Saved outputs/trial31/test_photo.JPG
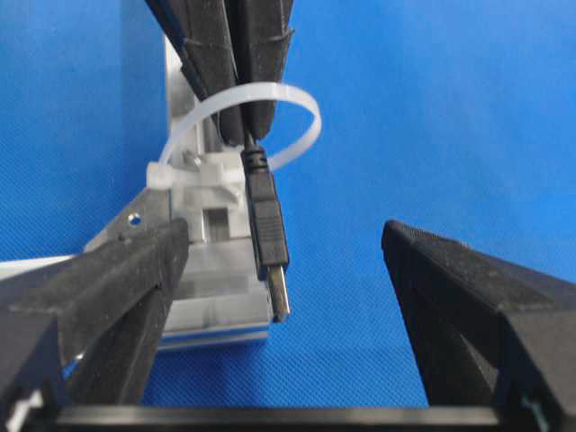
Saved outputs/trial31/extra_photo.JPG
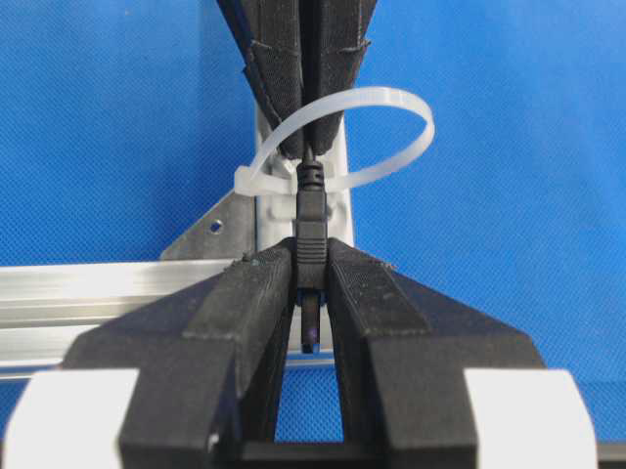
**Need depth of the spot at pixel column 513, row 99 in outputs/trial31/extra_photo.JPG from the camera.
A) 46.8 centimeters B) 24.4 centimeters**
B

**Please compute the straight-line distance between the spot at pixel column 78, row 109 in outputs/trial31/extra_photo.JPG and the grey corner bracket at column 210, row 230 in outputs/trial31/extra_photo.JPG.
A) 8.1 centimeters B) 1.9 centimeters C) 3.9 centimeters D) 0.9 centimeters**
A

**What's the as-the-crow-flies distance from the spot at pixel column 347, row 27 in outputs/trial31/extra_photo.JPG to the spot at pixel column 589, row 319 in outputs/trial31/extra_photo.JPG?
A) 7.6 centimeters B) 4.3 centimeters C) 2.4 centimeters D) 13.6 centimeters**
D

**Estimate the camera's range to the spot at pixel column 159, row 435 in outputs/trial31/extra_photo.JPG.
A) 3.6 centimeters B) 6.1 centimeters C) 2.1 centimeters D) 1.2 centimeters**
B

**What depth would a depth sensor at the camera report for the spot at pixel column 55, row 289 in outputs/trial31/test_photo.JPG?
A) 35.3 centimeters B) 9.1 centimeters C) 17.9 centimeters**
B

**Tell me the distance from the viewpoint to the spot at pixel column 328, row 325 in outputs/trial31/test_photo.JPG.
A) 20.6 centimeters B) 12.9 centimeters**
A

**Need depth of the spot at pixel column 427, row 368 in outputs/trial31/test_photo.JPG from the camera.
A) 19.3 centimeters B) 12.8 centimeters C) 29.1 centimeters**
B

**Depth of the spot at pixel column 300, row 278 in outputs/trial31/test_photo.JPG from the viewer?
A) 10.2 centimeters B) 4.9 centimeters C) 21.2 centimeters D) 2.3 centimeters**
C

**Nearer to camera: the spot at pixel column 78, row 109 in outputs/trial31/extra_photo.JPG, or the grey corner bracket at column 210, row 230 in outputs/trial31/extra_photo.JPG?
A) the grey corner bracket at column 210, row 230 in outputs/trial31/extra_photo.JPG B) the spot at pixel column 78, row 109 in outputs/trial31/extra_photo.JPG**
A

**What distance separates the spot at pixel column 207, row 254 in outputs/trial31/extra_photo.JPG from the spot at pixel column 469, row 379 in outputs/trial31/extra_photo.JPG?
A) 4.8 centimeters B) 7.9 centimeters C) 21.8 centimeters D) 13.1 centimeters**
D

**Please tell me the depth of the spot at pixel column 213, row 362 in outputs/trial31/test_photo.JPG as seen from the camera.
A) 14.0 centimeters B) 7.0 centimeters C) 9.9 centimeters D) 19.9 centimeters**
D

